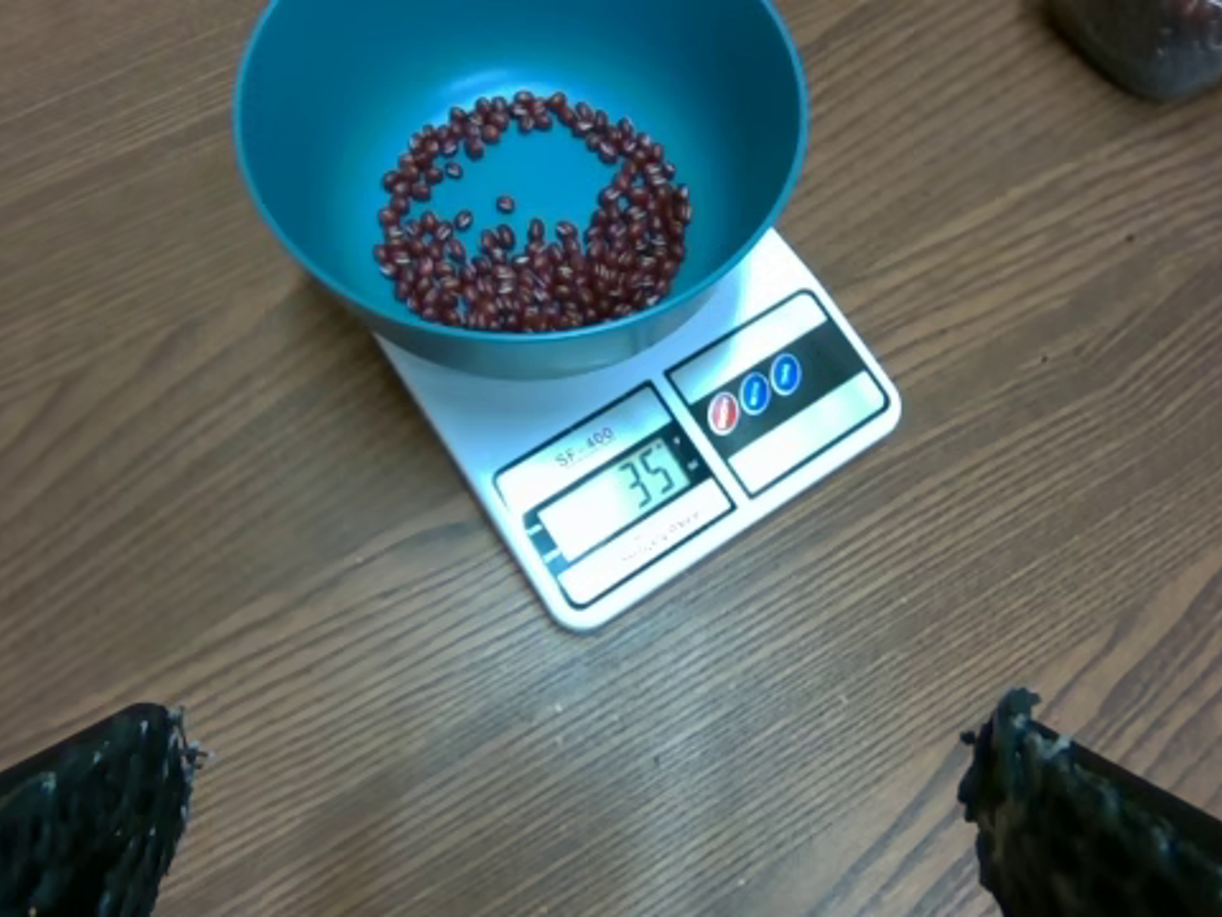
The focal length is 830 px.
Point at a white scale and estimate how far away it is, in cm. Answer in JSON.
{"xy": [635, 457], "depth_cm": 29.3}
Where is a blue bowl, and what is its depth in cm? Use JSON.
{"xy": [360, 67], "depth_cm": 28.3}
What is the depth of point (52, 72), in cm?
37.0
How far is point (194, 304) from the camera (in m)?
0.331
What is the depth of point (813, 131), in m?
0.369
